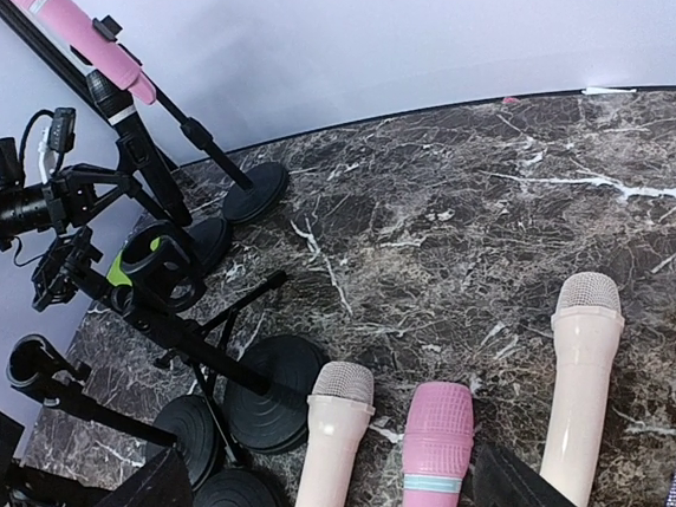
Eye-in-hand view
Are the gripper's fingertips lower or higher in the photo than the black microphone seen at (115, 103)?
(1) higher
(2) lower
2

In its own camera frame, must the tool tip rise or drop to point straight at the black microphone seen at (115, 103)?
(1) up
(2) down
1

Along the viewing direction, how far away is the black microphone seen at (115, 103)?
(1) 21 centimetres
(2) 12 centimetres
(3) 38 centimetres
3

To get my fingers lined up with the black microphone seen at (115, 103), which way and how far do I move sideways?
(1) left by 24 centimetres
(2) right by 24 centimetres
1

